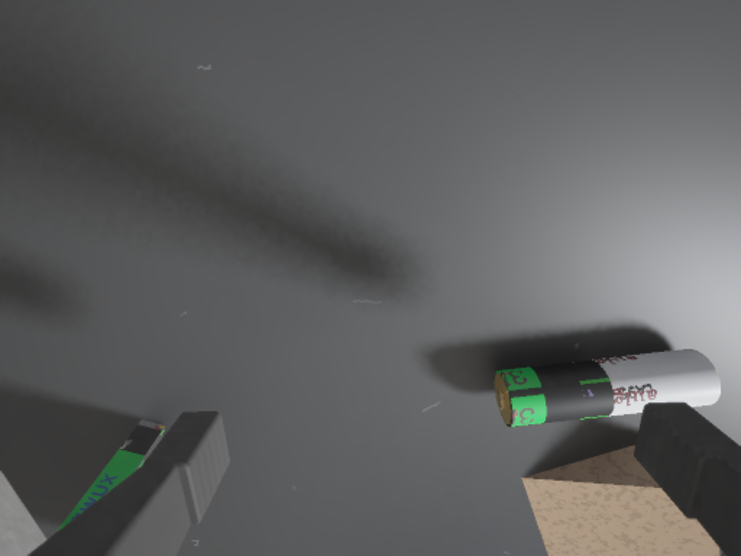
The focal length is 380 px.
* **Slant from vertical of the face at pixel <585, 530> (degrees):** 67
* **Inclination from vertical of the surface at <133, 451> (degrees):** 0
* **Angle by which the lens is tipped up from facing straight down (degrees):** 22
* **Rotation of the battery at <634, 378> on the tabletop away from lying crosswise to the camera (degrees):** 7
